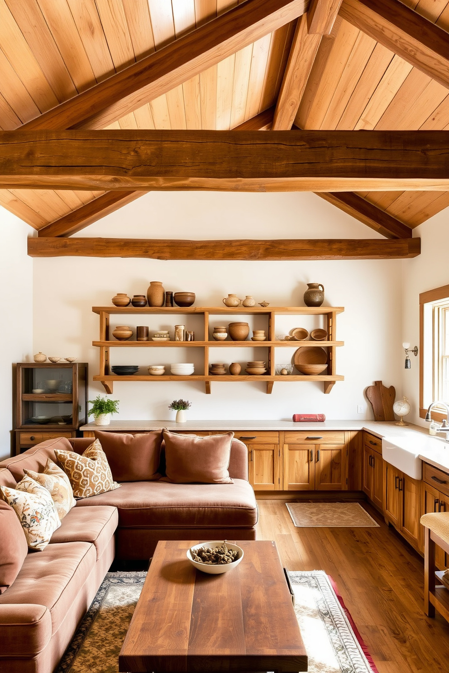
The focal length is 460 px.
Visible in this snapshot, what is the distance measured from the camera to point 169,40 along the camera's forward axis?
3219mm

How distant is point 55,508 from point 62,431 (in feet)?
6.42

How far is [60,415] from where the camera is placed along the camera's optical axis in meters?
4.93

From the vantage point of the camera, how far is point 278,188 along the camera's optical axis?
9.99 ft

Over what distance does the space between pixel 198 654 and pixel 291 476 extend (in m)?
3.31

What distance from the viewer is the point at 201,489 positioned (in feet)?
11.7

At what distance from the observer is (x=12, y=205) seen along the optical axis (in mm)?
4508

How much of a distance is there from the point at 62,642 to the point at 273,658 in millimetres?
1084

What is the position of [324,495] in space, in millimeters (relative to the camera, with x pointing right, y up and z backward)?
(1083, -1714, -5004)

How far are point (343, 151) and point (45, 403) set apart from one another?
3.85 metres

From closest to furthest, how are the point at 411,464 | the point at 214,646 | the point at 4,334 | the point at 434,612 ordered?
the point at 214,646 → the point at 434,612 → the point at 411,464 → the point at 4,334

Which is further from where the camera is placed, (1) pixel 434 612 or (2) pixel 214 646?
(1) pixel 434 612

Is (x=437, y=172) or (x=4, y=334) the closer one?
(x=437, y=172)

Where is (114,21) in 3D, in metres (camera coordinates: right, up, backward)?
(-0.68, 1.95, -2.87)

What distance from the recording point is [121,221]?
5375 millimetres

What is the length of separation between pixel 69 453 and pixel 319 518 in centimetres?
240

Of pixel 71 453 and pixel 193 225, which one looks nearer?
pixel 71 453

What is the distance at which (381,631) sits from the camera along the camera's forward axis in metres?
2.56

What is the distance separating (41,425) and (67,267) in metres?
1.81

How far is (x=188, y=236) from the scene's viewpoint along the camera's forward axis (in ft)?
17.6

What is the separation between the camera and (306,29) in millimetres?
3154

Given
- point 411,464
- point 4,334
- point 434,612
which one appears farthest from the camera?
point 4,334

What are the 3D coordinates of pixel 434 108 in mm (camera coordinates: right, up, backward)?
(1563, 1694, -3443)
